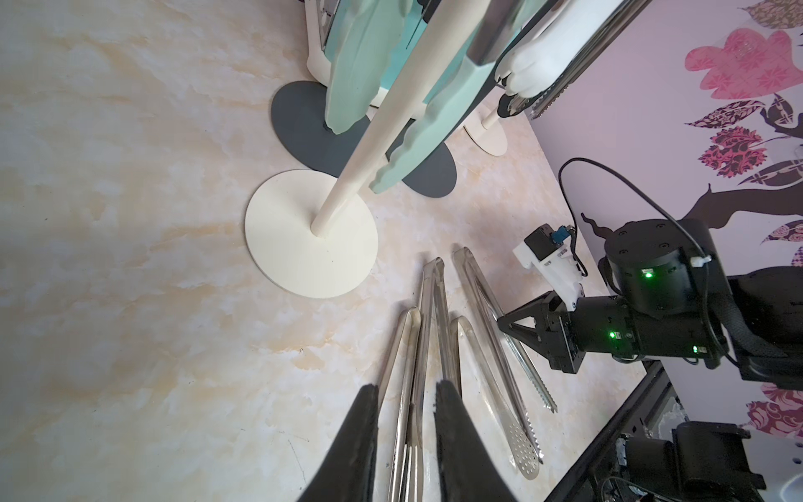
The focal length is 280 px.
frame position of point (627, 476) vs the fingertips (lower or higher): lower
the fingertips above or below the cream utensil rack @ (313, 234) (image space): below
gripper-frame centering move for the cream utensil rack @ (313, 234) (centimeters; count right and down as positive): (-9.6, 3.9)
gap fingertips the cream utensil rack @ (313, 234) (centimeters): 22.7
